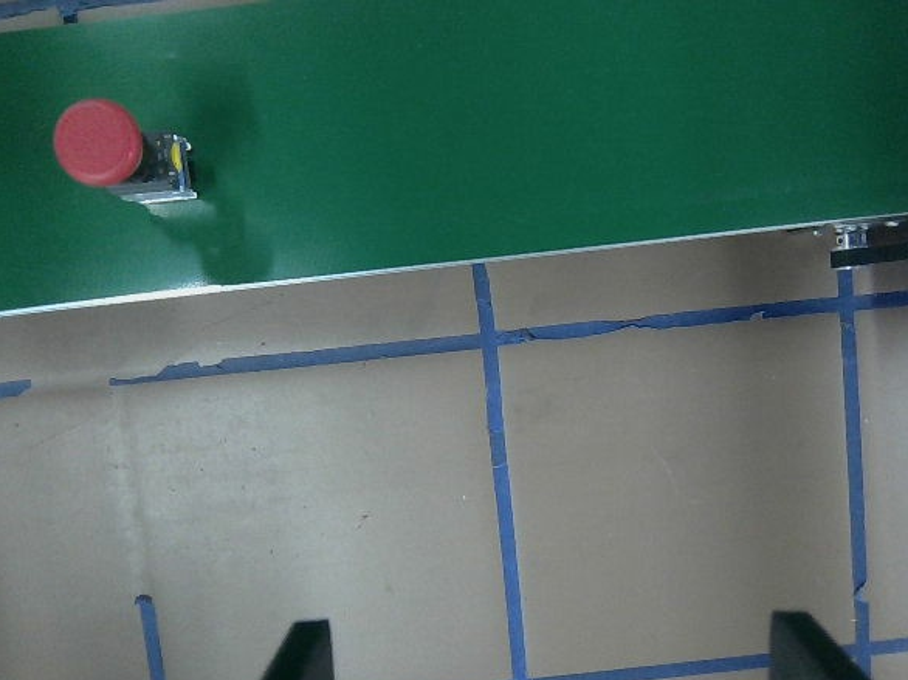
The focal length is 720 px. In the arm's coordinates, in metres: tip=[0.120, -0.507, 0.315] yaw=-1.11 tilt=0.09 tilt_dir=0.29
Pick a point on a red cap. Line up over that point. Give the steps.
Red cap: at (98, 138)
Where the gripper would land: (506, 447)
Offset right in the picture ≈ -0.188 m
Offset up in the picture ≈ 0.166 m
Picture right, in the arm's axes = (cos(yaw), sin(yaw)) = (cos(-1.11), sin(-1.11)) = (0.445, -0.896)
Picture up, in the arm's axes = (-sin(yaw), cos(yaw)) = (0.896, 0.445)
Move = offset right * picture right + offset up * picture up = -0.188 * (0.445, -0.896) + 0.166 * (0.896, 0.445) = (0.065, 0.242) m
Target = tip + move = (0.120, -0.507) + (0.065, 0.242) = (0.185, -0.265) m
Distance to move = sqrt(0.065^2 + 0.242^2) = 0.251 m
Lined up before the move (within 0.02 m)? 0.251 >= 0.02, so no
